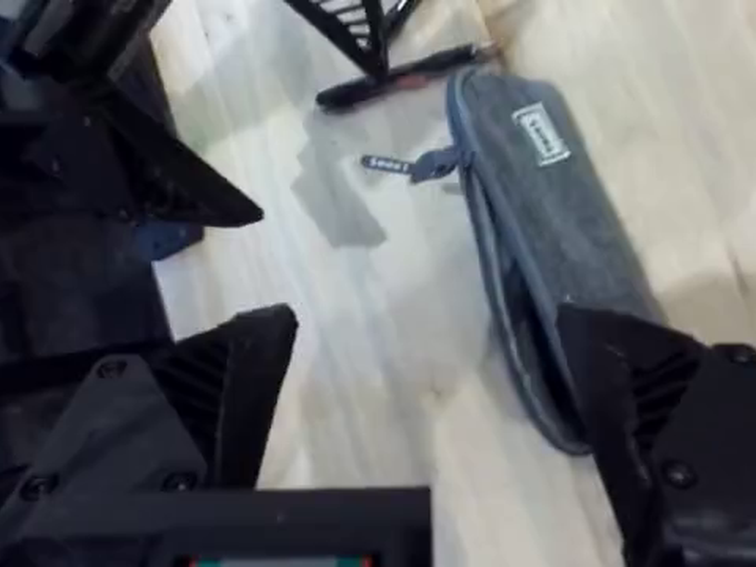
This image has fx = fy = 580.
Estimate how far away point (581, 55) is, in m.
0.366
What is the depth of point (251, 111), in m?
0.477
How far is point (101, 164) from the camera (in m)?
0.270
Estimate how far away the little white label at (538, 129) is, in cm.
34.8
